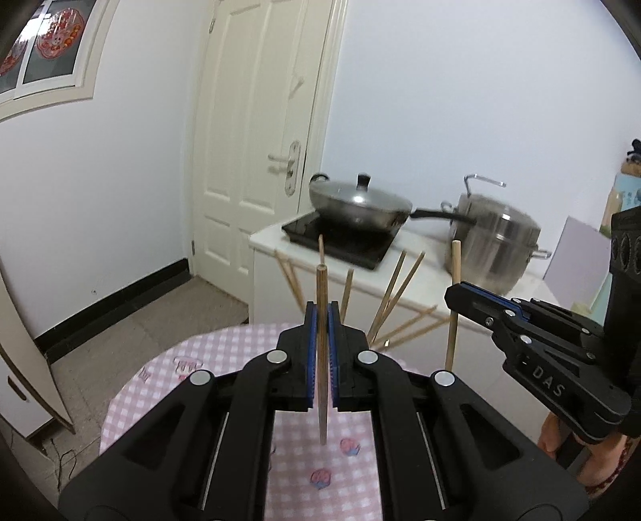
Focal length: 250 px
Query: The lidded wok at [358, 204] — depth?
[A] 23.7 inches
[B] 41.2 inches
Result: A
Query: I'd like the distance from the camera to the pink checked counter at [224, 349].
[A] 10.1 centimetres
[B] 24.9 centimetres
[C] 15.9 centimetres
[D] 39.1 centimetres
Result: D
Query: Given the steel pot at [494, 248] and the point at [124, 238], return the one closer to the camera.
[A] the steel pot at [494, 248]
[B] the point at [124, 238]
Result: A
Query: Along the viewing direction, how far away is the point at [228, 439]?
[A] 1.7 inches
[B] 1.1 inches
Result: A
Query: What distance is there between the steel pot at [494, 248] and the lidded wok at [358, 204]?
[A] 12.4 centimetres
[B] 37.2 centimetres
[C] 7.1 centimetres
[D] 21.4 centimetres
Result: B
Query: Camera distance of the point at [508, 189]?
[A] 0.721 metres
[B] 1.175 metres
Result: A
